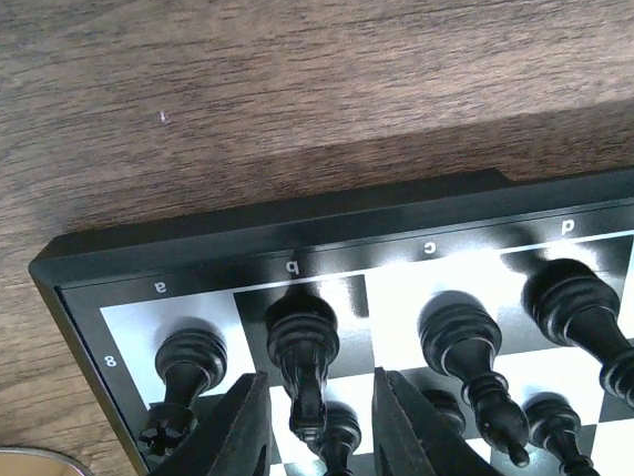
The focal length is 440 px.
front-most of the point at <14, 452>, the point at <65, 267>	The point at <65, 267>.
distance camera to the point at <341, 244>	9.8 centimeters.
camera range to the point at <573, 226>	9.8 centimeters.
the point at <570, 232> depth value	9.8 centimeters.
the point at <41, 81> camera depth	9.7 centimeters.
Distance (the point at <573, 226>, the point at <14, 452>)	18.5 centimeters.
